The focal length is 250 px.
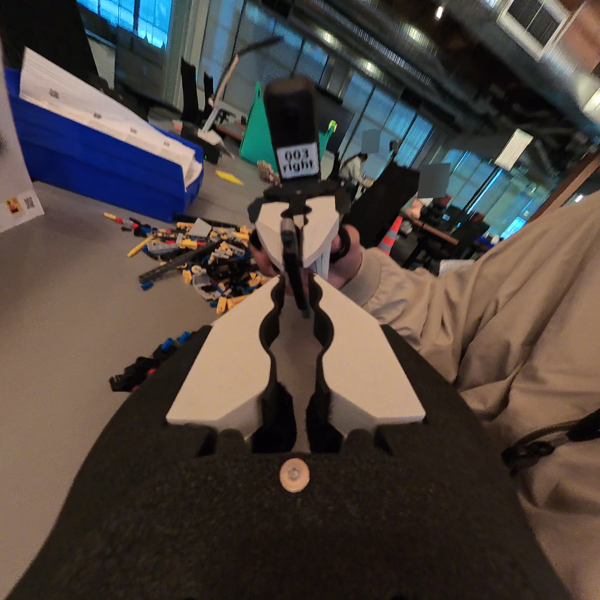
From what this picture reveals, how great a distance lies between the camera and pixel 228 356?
82mm

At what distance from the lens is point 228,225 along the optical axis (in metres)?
0.480

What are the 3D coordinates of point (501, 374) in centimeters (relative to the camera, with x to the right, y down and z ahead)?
(27.9, 10.3, 34.9)

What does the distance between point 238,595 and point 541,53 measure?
4.554 metres

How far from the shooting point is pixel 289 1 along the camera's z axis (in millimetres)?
4355

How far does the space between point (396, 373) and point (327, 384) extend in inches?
0.86

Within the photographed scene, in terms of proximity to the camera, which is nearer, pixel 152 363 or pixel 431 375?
pixel 431 375

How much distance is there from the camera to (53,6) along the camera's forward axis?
0.921m

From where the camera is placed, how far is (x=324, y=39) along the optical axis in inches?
186.72

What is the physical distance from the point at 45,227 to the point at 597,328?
636 mm

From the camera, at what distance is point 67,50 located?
98.4 cm

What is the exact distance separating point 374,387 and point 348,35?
6.248 m

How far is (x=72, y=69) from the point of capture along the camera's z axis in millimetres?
1005

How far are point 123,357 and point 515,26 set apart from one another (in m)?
4.355

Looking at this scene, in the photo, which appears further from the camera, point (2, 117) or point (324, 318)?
point (2, 117)

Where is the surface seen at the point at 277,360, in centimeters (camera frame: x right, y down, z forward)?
(-2.6, 6.9, 29.1)

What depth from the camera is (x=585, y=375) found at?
26.6cm

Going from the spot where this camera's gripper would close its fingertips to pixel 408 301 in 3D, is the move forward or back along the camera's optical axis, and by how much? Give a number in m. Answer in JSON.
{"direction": "forward", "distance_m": 0.240}

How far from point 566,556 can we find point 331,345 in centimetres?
30.8

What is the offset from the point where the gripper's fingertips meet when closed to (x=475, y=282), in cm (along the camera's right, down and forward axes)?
(27.5, -1.4, 24.3)

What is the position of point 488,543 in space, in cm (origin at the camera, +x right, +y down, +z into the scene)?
(3.1, 4.0, 4.1)

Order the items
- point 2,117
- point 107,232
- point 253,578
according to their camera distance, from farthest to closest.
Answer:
point 107,232, point 2,117, point 253,578

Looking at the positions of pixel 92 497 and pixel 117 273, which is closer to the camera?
pixel 92 497

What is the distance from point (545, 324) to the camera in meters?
0.320

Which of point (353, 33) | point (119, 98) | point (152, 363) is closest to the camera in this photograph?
point (152, 363)

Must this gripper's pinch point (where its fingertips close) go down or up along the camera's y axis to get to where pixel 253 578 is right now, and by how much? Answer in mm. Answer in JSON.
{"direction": "down", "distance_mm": 57}

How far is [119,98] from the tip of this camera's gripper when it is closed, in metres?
0.757
